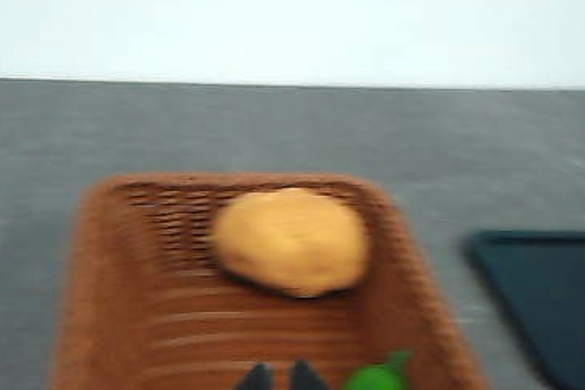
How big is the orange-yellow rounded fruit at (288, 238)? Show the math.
True span ≈ 9.6 cm
Opposite edges: (218, 215), (367, 265)
Span in the image = sqrt((367 - 218)^2 + (265 - 215)^2) = 157 px
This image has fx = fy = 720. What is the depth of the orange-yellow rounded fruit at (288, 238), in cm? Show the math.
Distance from the camera = focal length * true span / span in the image = 720 * 9.6 / 157 = 44.0 cm
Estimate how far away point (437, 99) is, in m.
0.774
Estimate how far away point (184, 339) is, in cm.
41.8
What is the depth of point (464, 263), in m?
0.525
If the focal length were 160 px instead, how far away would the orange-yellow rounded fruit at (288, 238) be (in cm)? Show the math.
Distance from the camera = focal length * true span / span in the image = 160 * 9.6 / 157 = 9.8 cm
